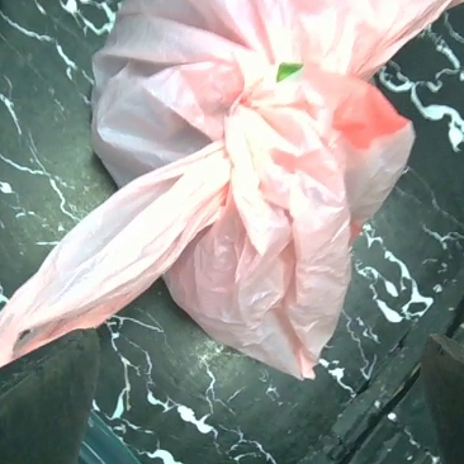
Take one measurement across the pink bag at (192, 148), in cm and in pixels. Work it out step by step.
True size ≈ 16.8 cm
Opposite edges: (93, 103), (361, 224)
Size in the image = sqrt((361 - 93)^2 + (224 - 103)^2) = 294 px
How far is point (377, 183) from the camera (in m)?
0.309
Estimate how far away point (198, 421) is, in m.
0.390
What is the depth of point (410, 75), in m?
0.440
